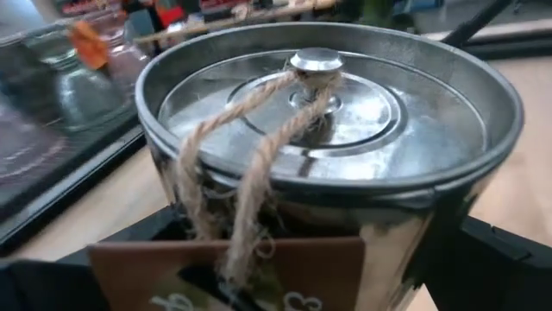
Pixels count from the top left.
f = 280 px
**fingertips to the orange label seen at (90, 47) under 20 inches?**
Yes

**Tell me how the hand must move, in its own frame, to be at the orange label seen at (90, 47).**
Left: 8.6 inches, up: 2.6 inches, forward: 9.2 inches

